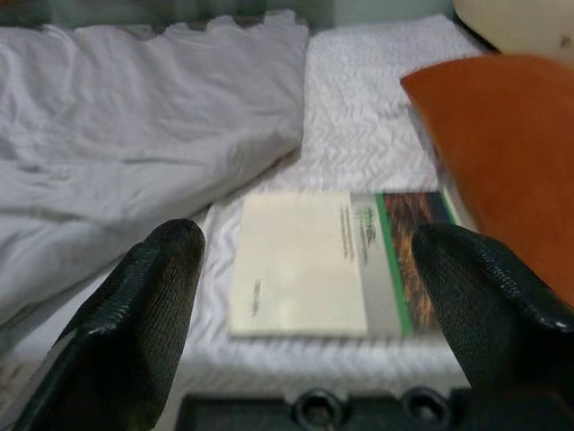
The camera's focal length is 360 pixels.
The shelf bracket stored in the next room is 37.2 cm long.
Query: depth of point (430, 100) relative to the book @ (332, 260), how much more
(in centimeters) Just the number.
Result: 12.3
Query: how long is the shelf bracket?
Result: The shelf bracket is 37.2 cm long.
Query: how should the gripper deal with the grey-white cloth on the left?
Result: Pinch a fold of the fabric gently and lift slowly so it doesn't snag.
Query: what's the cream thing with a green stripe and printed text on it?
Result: It looks like a paperback book or booklet lying flat.
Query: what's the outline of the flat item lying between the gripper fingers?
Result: Roughly rectangular
